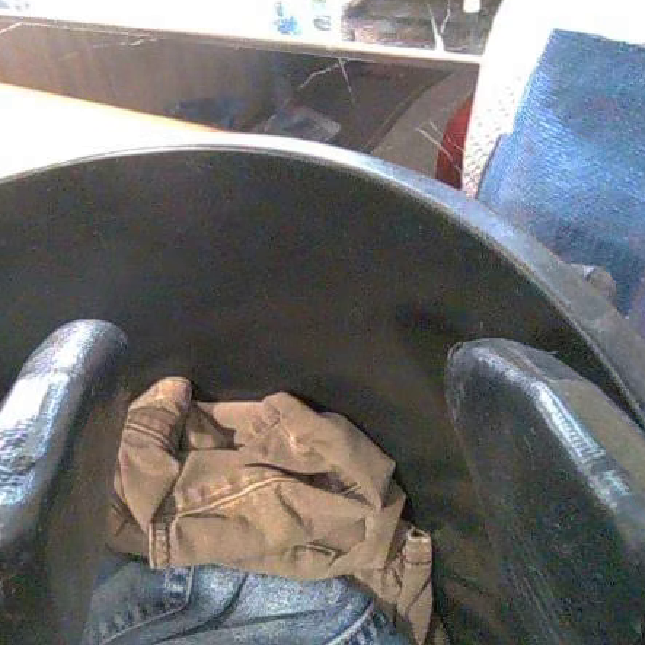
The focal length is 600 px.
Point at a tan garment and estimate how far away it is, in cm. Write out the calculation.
Pixel: (270, 485)
Edges: (263, 572), (309, 409)
Size in pixels = √((309 - 263)² + (572 - 409)²) = 169 px
Physical size ≈ 7.3 cm
Distance = focal length · physical size / size in pixels = 600 · 7.3 / 169 = 25.9 cm
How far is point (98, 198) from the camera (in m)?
0.248
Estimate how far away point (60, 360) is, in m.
0.080
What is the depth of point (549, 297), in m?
0.135
